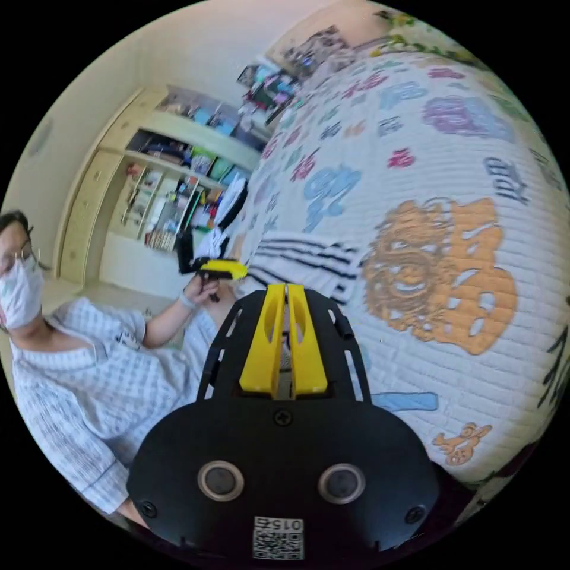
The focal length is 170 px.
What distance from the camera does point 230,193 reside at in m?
0.821

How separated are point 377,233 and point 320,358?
0.688 feet

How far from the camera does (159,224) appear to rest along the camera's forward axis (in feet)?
7.220

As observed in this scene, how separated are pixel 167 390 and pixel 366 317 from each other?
423mm

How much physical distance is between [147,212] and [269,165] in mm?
2696

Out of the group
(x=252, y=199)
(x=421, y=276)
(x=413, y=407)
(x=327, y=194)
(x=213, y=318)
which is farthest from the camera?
(x=252, y=199)

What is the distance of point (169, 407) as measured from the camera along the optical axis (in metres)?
0.259

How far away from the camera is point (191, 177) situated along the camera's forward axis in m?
1.984

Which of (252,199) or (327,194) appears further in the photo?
(252,199)

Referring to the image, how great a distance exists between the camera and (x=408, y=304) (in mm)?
156

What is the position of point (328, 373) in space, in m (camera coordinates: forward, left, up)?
(0.063, -0.018, -0.035)

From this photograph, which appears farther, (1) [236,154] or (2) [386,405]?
(1) [236,154]

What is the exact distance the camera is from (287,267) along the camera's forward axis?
1.180 ft

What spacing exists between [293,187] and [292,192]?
24 millimetres

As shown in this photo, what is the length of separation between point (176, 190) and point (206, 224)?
2.699 feet

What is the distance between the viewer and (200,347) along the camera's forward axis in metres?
0.461

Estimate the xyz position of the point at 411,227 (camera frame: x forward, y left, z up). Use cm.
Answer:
(16.7, -16.0, 7.9)

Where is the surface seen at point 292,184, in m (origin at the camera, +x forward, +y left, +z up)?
(0.439, -0.022, 0.310)

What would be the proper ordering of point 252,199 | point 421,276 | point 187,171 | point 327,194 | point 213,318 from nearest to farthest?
point 421,276
point 327,194
point 213,318
point 252,199
point 187,171

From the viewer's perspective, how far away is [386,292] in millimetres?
181

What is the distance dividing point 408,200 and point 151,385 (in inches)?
22.99

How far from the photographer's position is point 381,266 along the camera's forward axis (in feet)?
0.636

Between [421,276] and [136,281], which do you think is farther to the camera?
[136,281]
